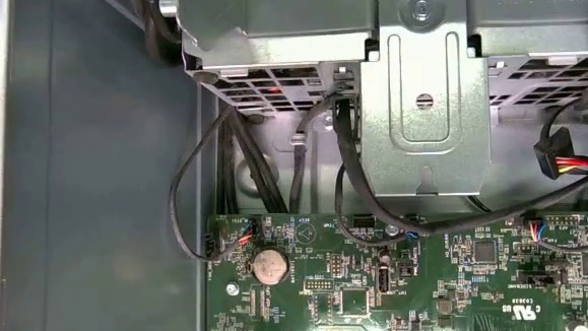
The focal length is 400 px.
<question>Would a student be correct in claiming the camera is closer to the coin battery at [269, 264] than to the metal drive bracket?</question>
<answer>no</answer>
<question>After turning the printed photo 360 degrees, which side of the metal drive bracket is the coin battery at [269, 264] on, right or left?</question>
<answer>left</answer>
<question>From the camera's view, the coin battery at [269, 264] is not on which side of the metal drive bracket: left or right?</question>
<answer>right</answer>
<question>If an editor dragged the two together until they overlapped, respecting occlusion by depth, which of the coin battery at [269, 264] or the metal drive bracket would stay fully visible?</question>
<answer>the metal drive bracket</answer>
